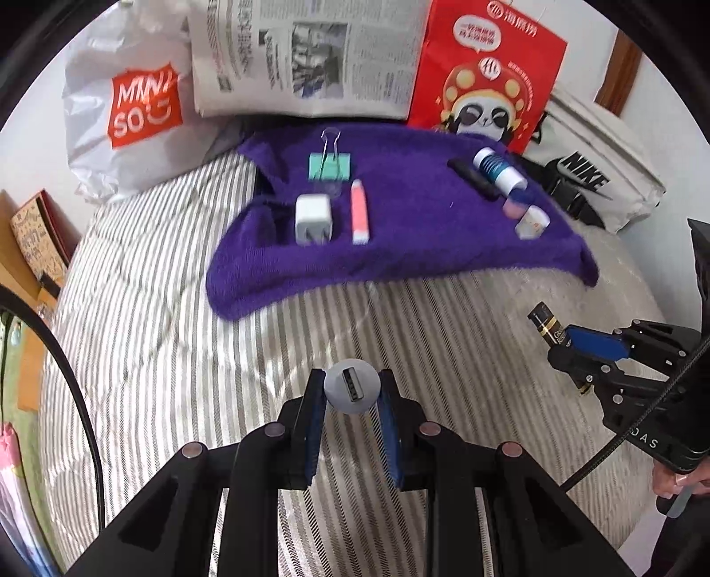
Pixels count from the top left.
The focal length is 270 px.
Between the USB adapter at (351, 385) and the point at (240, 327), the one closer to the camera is the USB adapter at (351, 385).
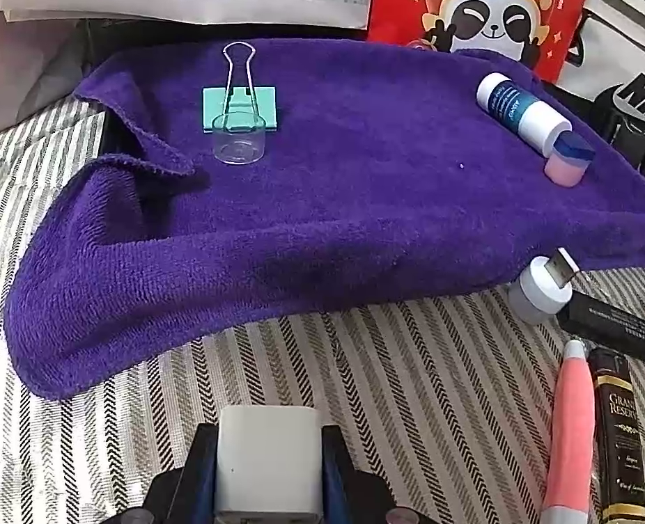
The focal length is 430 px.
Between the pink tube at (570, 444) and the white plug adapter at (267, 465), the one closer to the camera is the white plug adapter.
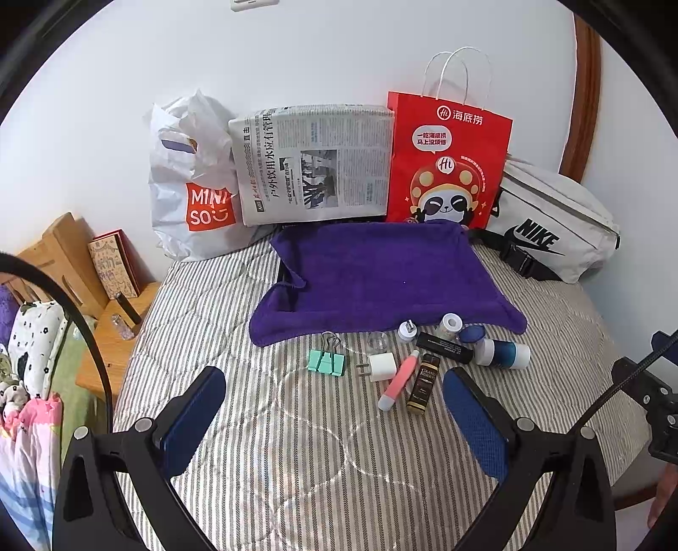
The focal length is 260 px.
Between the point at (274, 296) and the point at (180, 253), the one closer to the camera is the point at (274, 296).
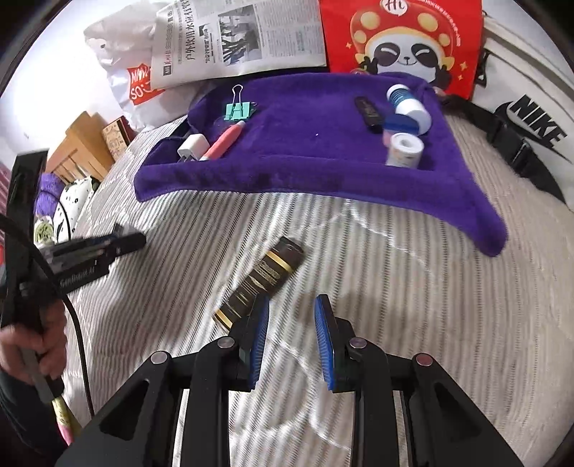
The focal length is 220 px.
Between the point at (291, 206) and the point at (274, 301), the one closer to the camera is the point at (274, 301).
